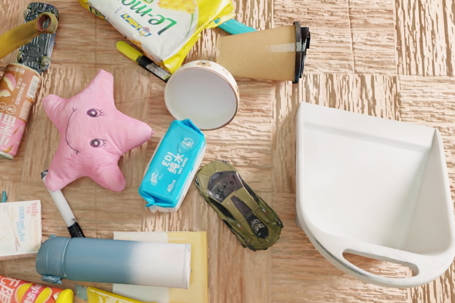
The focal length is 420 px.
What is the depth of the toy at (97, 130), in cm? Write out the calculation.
Edges: (102, 69), (102, 187)
Actual size across the line of sight ~ 18.1 cm
Size in pixels = 187 - 69 = 118 px
Distance from the camera = focal length * actual size / size in pixels = 420 * 18.1 / 118 = 64.4 cm
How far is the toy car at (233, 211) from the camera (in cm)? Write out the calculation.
Edges: (205, 164), (272, 246)
Actual size across the line of sight ~ 15.9 cm
Size in pixels = sqrt((272 - 205)**2 + (246 - 164)**2) = 106 px
Distance from the camera = focal length * actual size / size in pixels = 420 * 15.9 / 106 = 63.0 cm
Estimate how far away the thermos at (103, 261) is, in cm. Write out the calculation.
Edges: (35, 257), (190, 268)
Actual size across the line of sight ~ 22.3 cm
Size in pixels = sqrt((190 - 35)**2 + (268 - 257)**2) = 155 px
Distance from the camera = focal length * actual size / size in pixels = 420 * 22.3 / 155 = 60.4 cm
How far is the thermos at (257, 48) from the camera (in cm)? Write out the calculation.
Edges: (216, 43), (306, 53)
Actual size across the line of sight ~ 14.1 cm
Size in pixels = sqrt((306 - 216)**2 + (53 - 43)**2) = 91 px
Distance from the camera = focal length * actual size / size in pixels = 420 * 14.1 / 91 = 65.1 cm
